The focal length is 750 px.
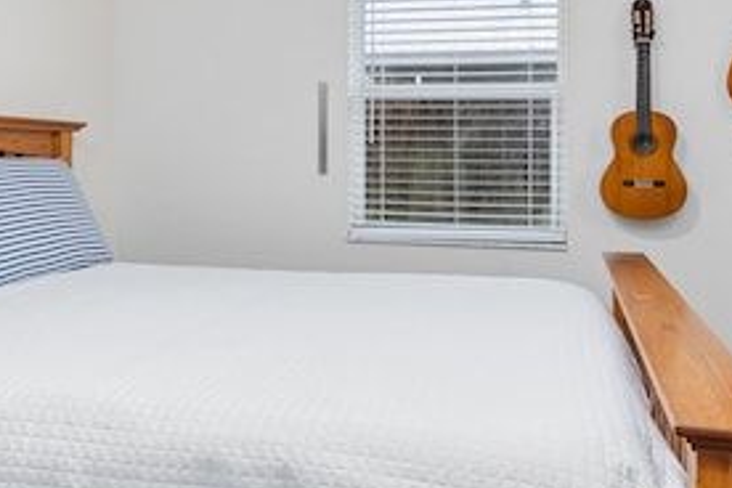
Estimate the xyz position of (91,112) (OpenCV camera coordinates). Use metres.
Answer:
(-1.21, -0.59, 3.28)

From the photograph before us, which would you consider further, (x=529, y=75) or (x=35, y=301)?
(x=529, y=75)

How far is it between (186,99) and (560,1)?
168 centimetres

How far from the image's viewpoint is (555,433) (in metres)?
1.11

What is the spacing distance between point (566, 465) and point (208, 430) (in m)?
0.54

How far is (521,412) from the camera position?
3.87ft

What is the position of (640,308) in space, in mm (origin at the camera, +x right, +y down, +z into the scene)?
(592, 132, 1644)

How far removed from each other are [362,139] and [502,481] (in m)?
2.30

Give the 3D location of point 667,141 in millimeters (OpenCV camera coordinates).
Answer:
(1135, -394, 2801)

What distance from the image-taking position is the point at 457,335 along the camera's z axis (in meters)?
1.64

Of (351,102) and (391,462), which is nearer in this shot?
(391,462)

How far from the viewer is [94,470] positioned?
1.23m

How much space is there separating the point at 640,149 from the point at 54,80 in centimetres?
235

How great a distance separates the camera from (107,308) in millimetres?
1881

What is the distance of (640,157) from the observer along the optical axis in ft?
9.25

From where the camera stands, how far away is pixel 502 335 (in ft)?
5.33

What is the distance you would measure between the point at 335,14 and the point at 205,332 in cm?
190

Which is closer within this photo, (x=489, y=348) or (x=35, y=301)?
(x=489, y=348)

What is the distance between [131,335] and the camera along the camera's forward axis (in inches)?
64.2

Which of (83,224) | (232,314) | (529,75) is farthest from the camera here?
(529,75)

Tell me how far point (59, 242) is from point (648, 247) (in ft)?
7.04

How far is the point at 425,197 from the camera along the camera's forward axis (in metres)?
3.21

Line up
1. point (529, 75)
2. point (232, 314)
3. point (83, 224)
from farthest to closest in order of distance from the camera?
point (529, 75) > point (83, 224) > point (232, 314)
